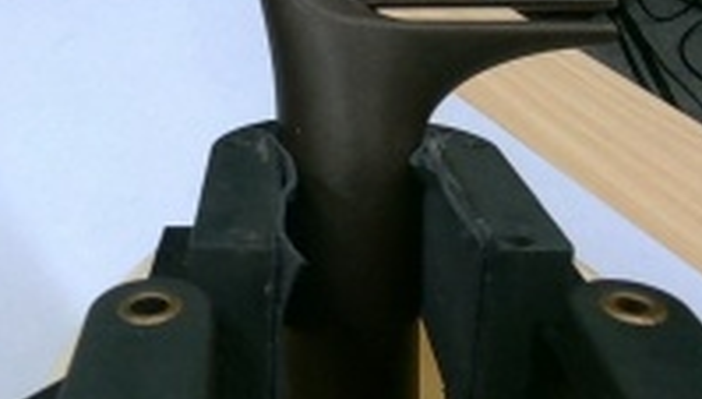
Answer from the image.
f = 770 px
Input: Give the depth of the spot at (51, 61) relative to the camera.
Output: 0.307 metres.
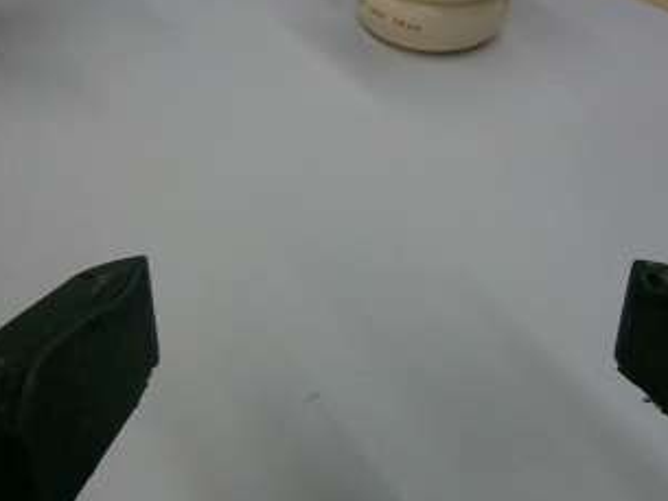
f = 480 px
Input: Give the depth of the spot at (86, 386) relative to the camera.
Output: 0.064 metres.
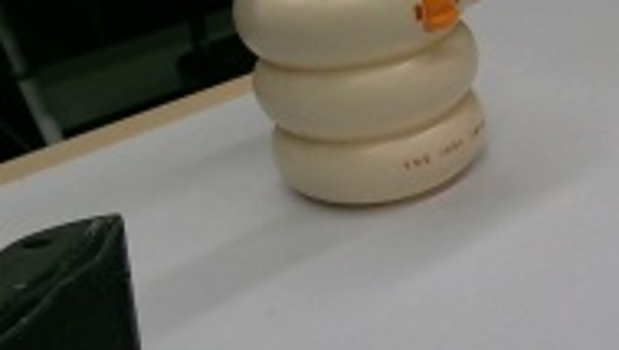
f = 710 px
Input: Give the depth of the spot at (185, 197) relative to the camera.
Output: 0.372 metres.
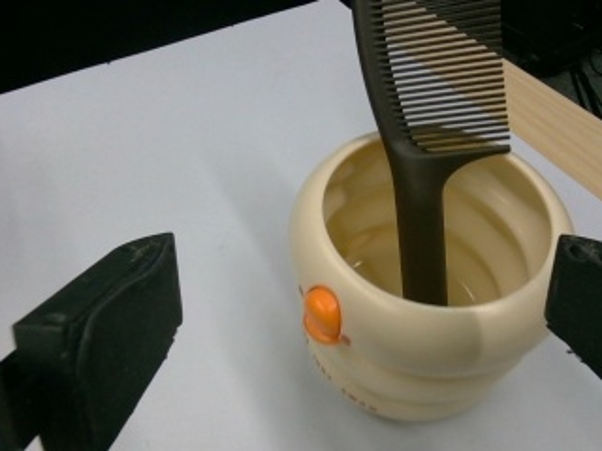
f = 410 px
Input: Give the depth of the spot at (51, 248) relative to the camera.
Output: 0.270 metres.
